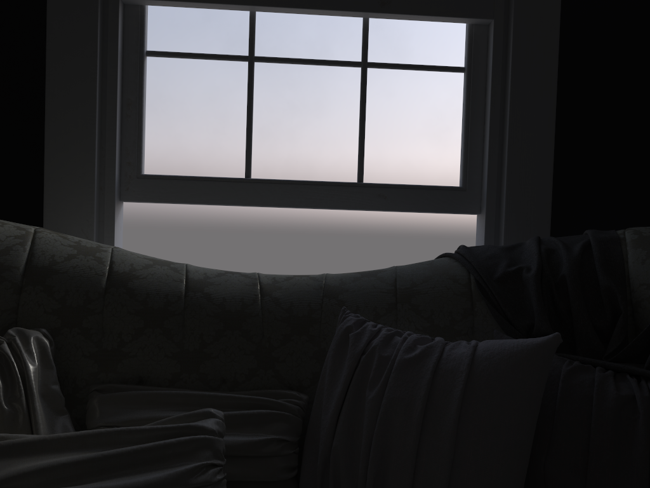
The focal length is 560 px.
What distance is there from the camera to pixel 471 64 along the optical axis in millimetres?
2144

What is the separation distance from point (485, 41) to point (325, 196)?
85 centimetres

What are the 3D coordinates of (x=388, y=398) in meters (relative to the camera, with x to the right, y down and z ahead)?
(0.14, 0.31, 1.20)

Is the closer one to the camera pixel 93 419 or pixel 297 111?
pixel 93 419

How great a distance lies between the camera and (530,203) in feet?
6.85

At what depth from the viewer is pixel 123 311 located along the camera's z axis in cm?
148

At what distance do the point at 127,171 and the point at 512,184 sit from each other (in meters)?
1.42

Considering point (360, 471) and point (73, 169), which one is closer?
point (360, 471)

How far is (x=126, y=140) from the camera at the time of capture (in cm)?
208

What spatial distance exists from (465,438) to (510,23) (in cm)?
160

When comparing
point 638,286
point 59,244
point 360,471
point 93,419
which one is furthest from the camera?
point 59,244

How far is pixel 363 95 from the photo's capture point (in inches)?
84.3

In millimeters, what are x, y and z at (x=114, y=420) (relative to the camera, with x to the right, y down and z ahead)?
(-486, 381, 1299)

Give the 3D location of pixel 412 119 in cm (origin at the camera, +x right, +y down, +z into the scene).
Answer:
(34, -52, 216)

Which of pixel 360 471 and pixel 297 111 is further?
pixel 297 111

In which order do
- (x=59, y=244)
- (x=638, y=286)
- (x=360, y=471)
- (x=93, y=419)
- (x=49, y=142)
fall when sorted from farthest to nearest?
1. (x=49, y=142)
2. (x=59, y=244)
3. (x=638, y=286)
4. (x=93, y=419)
5. (x=360, y=471)

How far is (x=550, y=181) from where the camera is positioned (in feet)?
6.86

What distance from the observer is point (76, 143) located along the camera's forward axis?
78.2 inches

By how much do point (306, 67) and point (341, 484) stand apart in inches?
59.9

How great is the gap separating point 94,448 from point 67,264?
0.59m

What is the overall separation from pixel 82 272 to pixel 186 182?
2.24ft

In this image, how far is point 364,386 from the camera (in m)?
1.28

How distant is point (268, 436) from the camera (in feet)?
4.26
